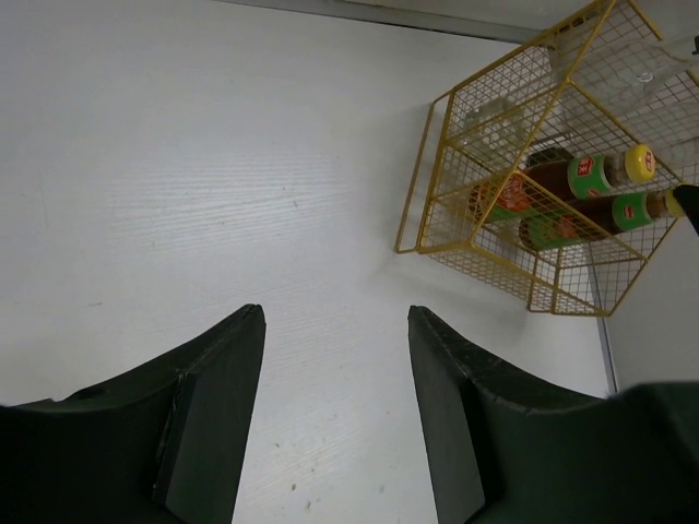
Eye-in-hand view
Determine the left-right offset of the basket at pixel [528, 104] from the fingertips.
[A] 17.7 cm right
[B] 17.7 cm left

A

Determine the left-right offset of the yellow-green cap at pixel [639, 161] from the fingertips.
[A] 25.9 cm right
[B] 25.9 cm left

A

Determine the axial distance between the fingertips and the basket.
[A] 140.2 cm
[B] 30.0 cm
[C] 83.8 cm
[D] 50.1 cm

B

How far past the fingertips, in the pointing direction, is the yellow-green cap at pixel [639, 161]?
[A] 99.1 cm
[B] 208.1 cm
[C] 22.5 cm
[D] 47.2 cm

C

